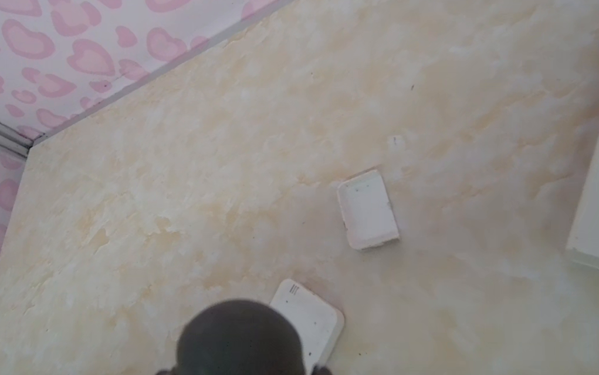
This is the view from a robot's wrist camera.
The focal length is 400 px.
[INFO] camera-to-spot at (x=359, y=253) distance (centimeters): 32.2
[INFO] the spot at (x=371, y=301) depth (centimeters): 30.5
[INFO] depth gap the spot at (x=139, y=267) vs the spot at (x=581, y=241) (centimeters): 18.6
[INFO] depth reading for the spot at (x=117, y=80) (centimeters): 60.5
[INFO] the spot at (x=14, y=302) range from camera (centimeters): 52.0
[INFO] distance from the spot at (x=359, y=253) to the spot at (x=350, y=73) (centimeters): 16.6
